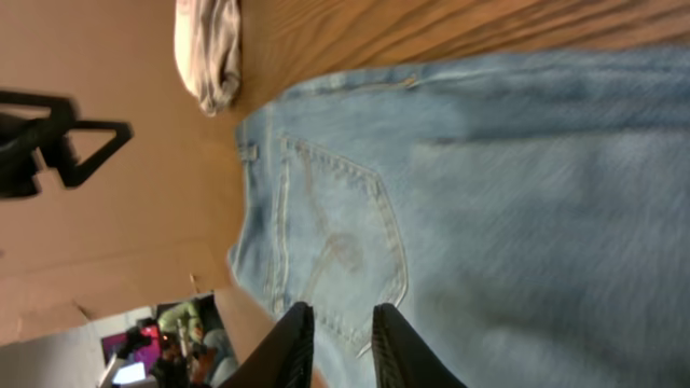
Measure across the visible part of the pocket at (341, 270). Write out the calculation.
Physical size ≈ 12.1 cm
Endpoints: (340, 339), (343, 157)
Size in the image = √((343 - 340)² + (339 - 157)²) = 182 px
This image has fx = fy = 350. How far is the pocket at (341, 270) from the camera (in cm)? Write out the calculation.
Distance = focal length · physical size / size in the image = 350 · 12.1 / 182 = 23.3 cm
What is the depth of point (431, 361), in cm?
6.2
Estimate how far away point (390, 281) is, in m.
0.188
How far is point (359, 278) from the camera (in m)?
0.215
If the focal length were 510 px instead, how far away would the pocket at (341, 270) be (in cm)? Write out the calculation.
Distance = focal length · physical size / size in the image = 510 · 12.1 / 182 = 33.9 cm
